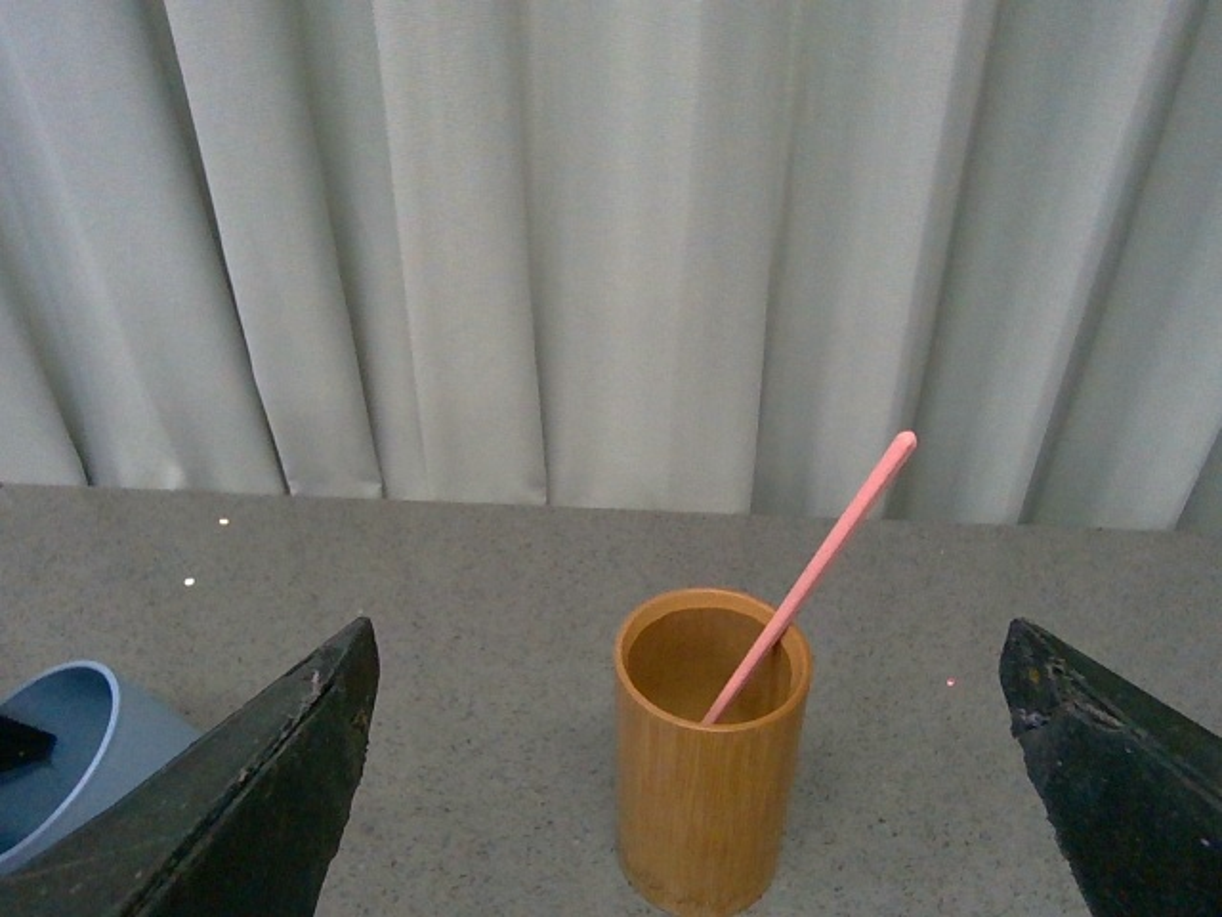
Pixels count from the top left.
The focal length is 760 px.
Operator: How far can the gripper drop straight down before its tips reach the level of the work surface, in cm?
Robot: 28.5
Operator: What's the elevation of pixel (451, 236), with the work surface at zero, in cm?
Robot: 22.7
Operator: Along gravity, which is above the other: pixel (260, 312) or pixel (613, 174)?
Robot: pixel (613, 174)
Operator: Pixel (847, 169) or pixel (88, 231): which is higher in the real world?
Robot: pixel (847, 169)
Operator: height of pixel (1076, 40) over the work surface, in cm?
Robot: 34.5
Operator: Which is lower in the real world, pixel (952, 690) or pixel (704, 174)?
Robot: pixel (952, 690)
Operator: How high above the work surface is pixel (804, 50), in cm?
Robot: 33.8
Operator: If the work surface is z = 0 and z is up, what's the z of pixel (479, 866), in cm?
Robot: 0.0
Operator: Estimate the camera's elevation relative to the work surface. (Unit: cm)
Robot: 35.5
